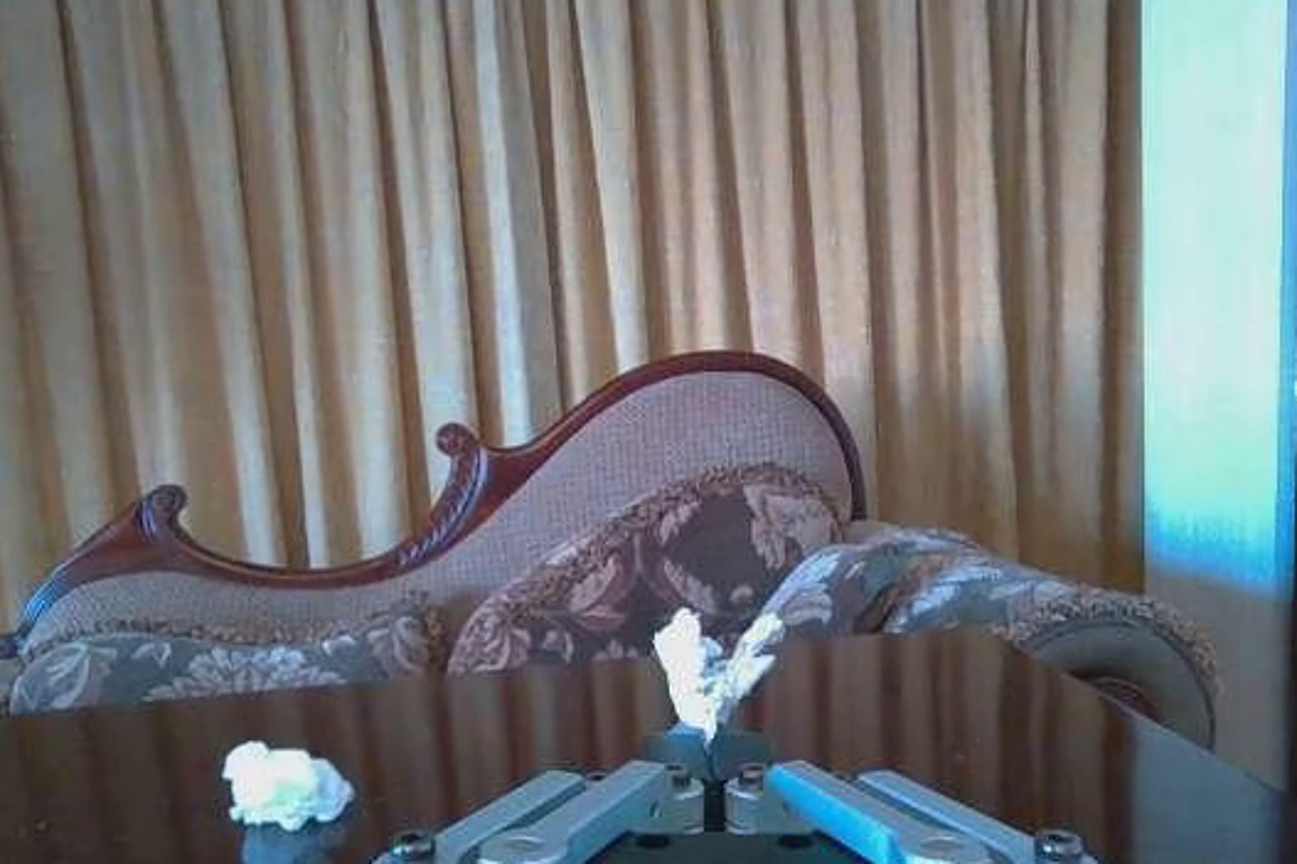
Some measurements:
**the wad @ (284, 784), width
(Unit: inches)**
1.5 in.

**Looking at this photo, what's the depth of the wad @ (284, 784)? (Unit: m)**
0.488 m.

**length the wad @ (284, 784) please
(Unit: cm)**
6.4 cm.

